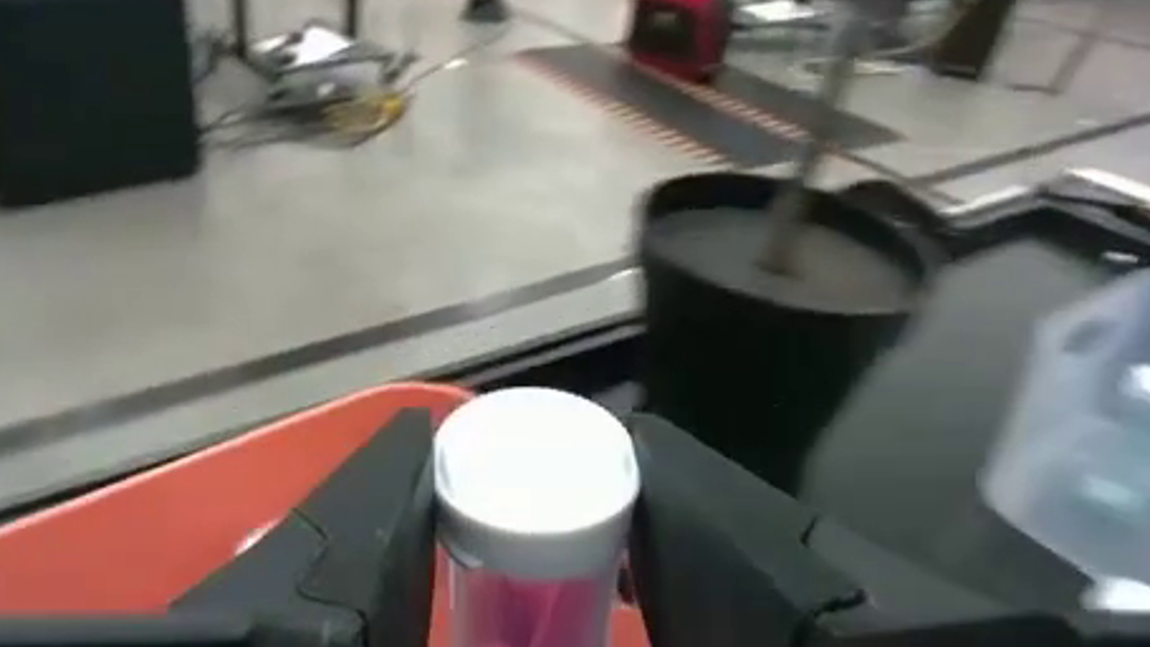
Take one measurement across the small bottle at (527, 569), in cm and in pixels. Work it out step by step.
Physical size ≈ 1.9 cm
Edges: (453, 569), (617, 569)
Size in the image = 617 − 453 = 164 px
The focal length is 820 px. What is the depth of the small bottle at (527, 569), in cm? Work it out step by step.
Depth = focal length × physical size ÷ size in the image = 820 × 1.9 ÷ 164 = 9.5 cm
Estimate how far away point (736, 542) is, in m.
0.072
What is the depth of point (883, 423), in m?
0.389
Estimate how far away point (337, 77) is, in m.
3.110
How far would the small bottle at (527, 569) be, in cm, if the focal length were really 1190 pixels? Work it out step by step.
Depth = focal length × physical size ÷ size in the image = 1190 × 1.9 ÷ 164 = 13.8 cm
